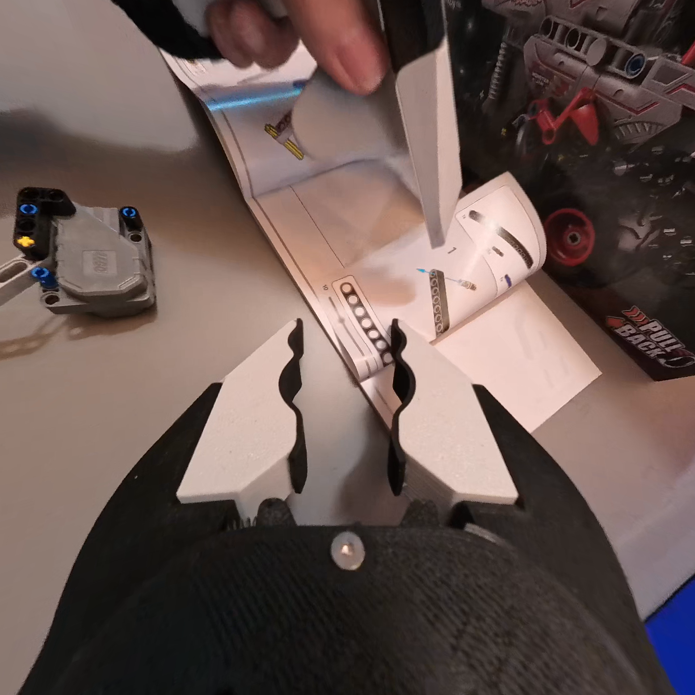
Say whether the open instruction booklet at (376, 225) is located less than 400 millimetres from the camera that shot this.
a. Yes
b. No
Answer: a
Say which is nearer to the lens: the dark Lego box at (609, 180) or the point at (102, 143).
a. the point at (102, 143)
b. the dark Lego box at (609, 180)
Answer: b
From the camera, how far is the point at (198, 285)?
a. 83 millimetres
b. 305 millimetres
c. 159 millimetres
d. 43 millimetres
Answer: c
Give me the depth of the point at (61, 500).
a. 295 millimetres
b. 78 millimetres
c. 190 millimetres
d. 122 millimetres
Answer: d
